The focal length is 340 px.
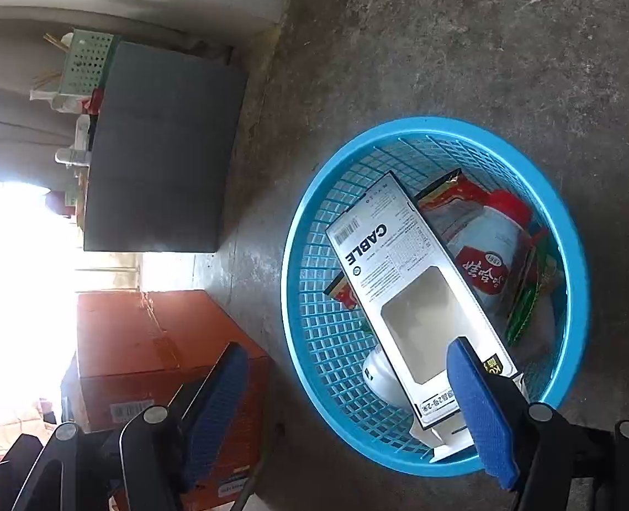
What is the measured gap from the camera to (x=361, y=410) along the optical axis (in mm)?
278

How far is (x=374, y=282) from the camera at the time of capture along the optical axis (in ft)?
0.848

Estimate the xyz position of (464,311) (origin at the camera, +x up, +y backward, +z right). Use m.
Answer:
(-0.036, -0.201, 0.095)

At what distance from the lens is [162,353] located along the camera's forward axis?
664 millimetres

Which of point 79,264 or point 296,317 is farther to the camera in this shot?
point 79,264

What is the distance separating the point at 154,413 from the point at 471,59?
0.507 meters

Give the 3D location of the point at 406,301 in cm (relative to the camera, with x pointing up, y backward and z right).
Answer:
(-3.3, -23.4, 6.5)

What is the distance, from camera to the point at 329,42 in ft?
2.035

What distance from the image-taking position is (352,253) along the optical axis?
279mm

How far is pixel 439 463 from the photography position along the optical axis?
186 mm

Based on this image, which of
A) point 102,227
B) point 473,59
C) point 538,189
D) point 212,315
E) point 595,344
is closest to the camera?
point 538,189

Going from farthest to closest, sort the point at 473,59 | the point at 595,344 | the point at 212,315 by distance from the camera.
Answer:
the point at 212,315 > the point at 473,59 > the point at 595,344

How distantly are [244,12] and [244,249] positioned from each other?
0.651 m

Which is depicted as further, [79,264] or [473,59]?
[79,264]

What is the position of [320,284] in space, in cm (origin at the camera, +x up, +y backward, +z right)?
(-2.8, -32.8, 0.5)

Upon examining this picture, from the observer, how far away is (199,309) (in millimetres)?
930

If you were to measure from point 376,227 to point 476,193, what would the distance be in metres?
0.088

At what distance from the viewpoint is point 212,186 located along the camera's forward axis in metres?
0.938

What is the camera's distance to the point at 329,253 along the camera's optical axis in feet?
1.055

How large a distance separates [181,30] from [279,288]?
866mm

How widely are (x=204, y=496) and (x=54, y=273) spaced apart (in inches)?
70.92

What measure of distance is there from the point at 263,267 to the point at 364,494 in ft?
1.754
